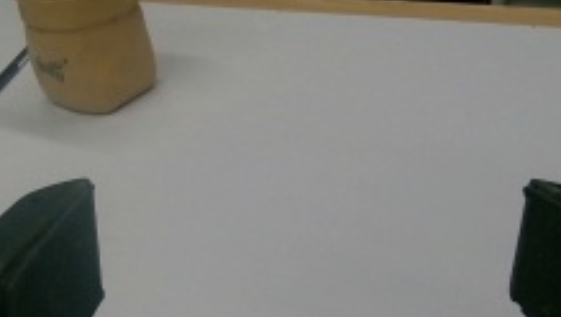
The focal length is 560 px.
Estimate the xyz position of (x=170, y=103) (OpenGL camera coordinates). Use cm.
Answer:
(-7.1, 3.5, -35.9)

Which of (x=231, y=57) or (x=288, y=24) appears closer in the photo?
(x=231, y=57)

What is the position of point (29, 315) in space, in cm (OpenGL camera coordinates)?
(-3.3, -2.1, -7.1)

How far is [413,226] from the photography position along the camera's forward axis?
0.785ft

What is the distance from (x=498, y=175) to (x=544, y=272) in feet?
0.590

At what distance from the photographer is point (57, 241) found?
8.1cm

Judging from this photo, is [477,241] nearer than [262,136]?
Yes

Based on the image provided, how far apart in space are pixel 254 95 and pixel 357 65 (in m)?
0.075

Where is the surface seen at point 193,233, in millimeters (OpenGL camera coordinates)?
(-40, -35, -250)

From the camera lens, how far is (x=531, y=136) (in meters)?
0.286

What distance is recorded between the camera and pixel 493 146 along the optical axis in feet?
0.928

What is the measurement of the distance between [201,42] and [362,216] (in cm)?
24.7

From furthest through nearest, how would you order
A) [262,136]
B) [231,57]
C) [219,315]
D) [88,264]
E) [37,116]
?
1. [231,57]
2. [37,116]
3. [262,136]
4. [219,315]
5. [88,264]

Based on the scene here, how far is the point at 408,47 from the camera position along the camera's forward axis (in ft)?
1.287

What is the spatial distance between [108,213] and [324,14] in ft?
0.888

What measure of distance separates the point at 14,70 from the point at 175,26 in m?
0.135

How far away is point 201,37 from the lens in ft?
1.485

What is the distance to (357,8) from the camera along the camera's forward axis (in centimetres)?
51.8

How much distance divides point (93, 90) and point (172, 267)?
15.7 cm

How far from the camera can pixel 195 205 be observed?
267 millimetres

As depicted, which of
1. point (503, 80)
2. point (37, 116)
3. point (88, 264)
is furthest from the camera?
point (37, 116)

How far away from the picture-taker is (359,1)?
1.758 feet

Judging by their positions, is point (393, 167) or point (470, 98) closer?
point (393, 167)
